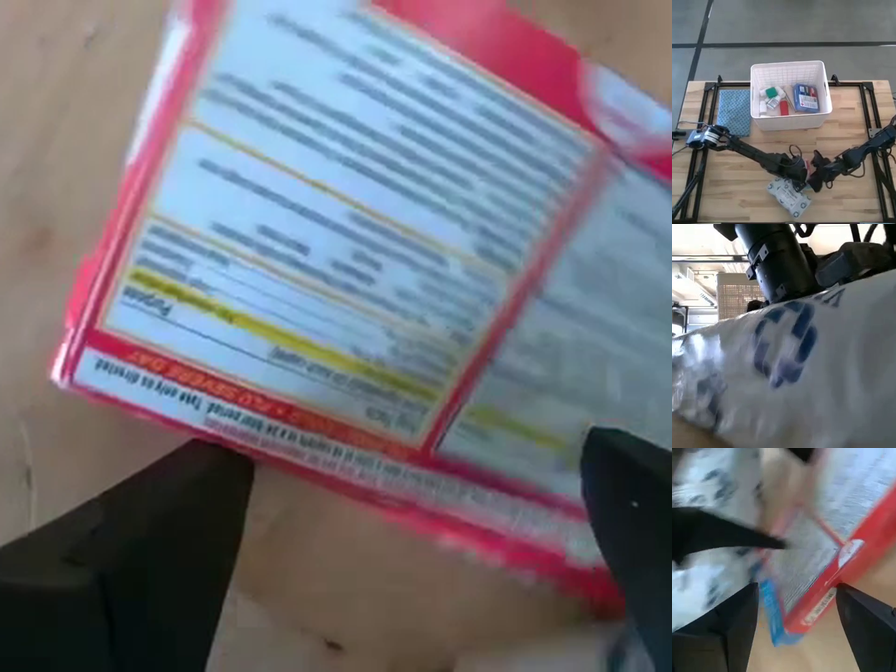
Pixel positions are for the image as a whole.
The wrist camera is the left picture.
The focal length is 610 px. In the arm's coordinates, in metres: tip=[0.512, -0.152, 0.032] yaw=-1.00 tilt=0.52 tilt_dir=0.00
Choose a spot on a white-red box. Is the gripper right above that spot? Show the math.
White-red box: at (469, 281)
Going straight down, the gripper lands at: (418, 447)
Offset right in the picture ≈ 0.000 m
Offset up in the picture ≈ 0.026 m
Picture right, in the arm's axes = (cos(yaw), sin(yaw)) = (cos(-1.00), sin(-1.00)) = (0.540, -0.841)
Picture up, in the arm's axes = (-sin(yaw), cos(yaw)) = (0.841, 0.540)
Move = offset right · picture right + offset up · picture up = 0.000 · (0.540, -0.841) + 0.026 · (0.841, 0.540) = (0.022, 0.014) m
New position = tip + move = (0.512, -0.152) + (0.022, 0.014) = (0.534, -0.138) m
Distance to move = √(0.022² + 0.014²) = 0.026 m
Lined up (within 0.02 m)? 0.026 ≥ 0.02, so no
